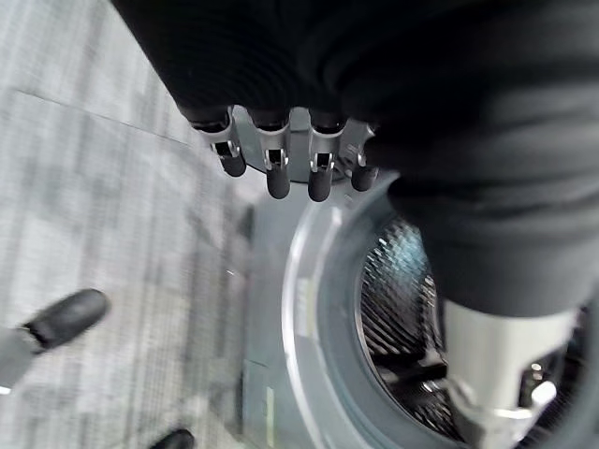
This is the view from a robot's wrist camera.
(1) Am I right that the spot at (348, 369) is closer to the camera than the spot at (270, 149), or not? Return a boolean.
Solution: False
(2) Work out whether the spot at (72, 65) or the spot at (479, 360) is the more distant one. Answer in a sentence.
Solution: The spot at (72, 65) is farther.
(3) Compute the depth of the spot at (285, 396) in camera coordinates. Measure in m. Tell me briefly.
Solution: 0.455 metres, roughly.
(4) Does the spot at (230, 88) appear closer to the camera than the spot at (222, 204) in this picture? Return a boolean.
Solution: True
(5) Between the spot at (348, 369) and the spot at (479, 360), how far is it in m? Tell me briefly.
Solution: About 0.348 metres apart.
